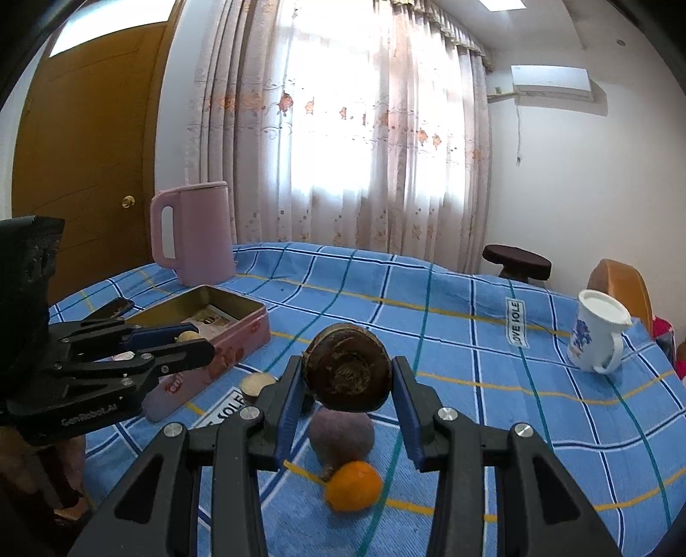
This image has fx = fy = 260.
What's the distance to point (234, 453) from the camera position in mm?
58 mm
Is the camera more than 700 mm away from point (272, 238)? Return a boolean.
true
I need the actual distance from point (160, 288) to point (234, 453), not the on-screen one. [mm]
554 mm
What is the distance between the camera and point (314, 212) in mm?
1339 mm
